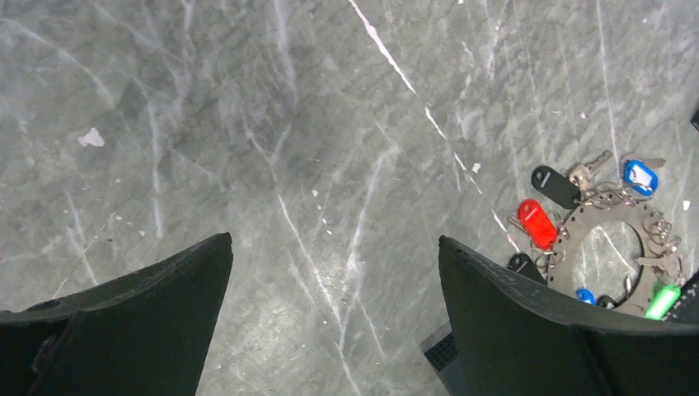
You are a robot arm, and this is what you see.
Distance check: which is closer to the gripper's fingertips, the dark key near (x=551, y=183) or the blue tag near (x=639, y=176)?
dark key

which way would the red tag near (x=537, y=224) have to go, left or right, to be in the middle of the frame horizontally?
left

